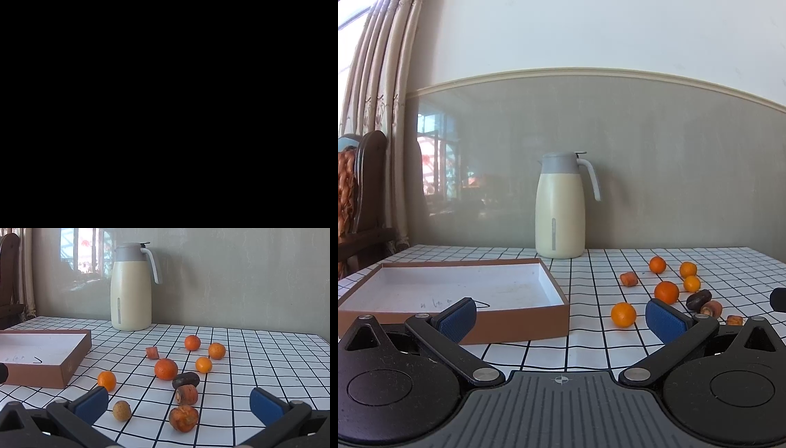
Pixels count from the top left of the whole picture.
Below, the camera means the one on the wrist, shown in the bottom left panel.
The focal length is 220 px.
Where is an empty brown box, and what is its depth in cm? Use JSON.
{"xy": [67, 369], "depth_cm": 36.5}
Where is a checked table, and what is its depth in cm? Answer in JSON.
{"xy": [273, 360], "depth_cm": 48.3}
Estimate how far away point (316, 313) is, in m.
0.684
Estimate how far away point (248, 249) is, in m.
0.674
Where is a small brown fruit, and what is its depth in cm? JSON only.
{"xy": [122, 410], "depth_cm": 27.4}
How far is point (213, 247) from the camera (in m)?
0.693
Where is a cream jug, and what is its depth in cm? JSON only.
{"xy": [130, 293], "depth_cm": 64.4}
